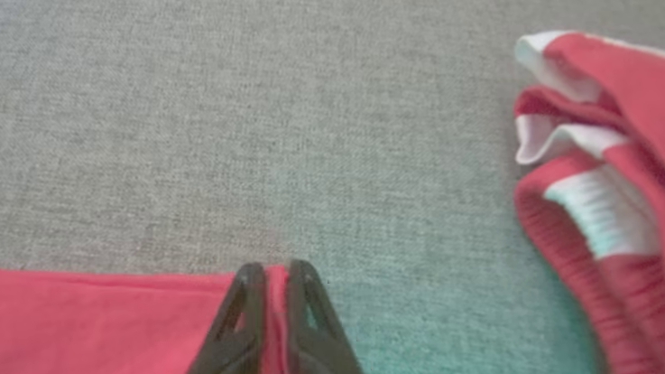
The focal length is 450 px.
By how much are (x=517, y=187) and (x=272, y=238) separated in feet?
0.202

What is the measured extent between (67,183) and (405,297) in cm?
9.1

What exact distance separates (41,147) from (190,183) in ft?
0.141

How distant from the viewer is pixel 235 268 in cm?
10.4

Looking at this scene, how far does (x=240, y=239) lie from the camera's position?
10.8 cm

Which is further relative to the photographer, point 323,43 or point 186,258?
point 323,43

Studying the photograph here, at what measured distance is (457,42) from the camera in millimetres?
155

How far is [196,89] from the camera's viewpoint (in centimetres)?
13.0

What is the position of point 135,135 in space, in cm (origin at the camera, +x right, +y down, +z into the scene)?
(-5.4, -1.4, 11.9)

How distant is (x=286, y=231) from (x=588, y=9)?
0.469 ft

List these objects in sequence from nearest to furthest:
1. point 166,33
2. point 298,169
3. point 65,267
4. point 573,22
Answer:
point 65,267 → point 298,169 → point 166,33 → point 573,22

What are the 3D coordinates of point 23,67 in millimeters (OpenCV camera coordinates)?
(-93, -37, 127)

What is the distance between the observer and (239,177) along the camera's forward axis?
0.384 ft

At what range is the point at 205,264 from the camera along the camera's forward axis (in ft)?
0.340

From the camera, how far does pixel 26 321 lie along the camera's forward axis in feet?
0.289

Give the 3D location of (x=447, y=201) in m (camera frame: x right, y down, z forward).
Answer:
(0.030, 0.004, 0.123)

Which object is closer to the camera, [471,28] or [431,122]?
[431,122]

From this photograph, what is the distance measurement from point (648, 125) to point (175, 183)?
102 mm

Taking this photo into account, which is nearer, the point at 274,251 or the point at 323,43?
the point at 274,251

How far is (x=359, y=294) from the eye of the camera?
0.106m

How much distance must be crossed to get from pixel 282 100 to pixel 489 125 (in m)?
0.060

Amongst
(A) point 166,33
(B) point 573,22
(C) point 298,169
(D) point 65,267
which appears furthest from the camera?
(B) point 573,22

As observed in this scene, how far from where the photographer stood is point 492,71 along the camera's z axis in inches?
5.90
